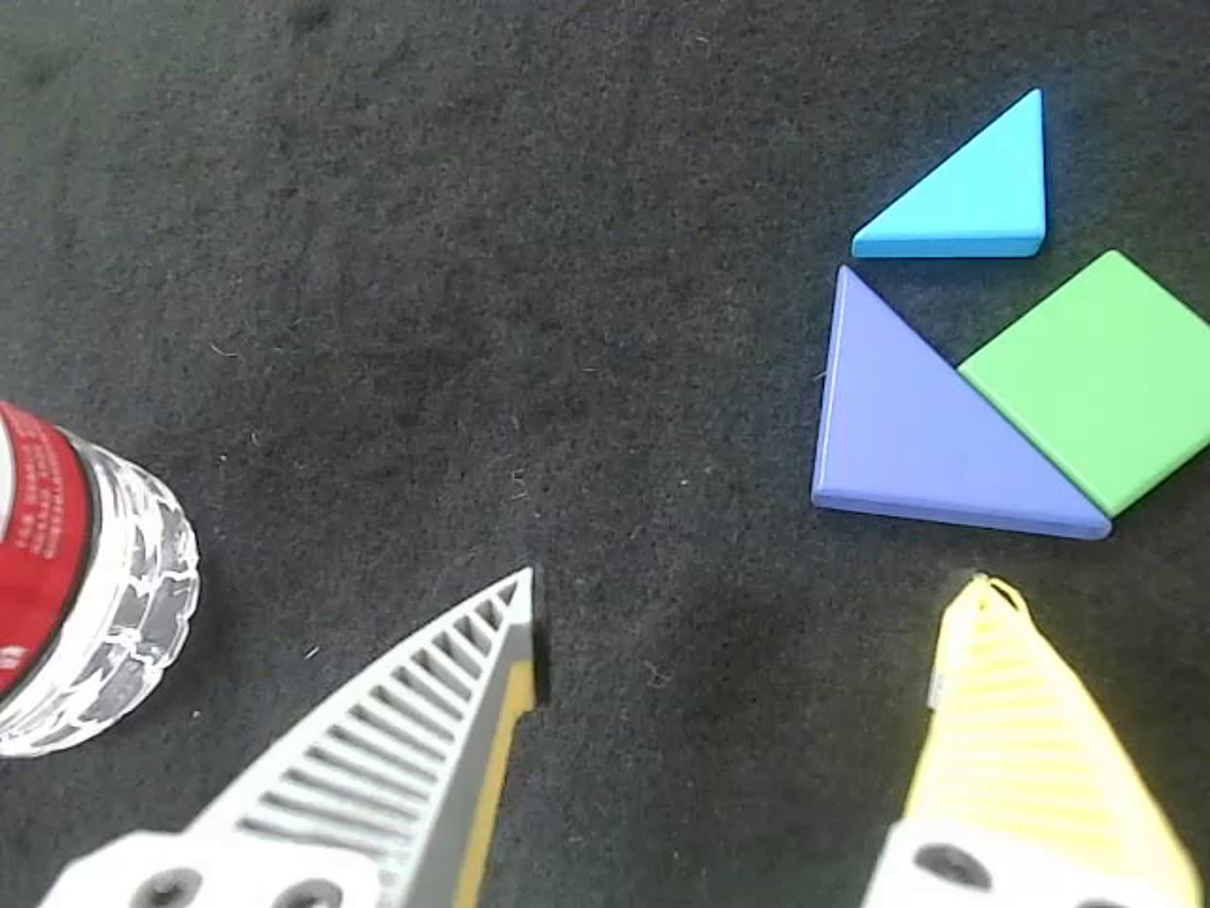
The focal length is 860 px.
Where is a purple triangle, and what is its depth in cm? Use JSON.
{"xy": [908, 436], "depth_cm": 14.7}
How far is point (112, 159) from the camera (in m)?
0.226
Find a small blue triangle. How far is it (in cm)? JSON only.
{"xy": [974, 190], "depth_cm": 16.2}
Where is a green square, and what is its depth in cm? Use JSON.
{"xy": [1106, 379], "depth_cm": 14.3}
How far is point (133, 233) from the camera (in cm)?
21.6
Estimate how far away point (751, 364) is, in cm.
17.0
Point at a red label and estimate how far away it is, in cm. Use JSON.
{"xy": [34, 557], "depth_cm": 13.3}
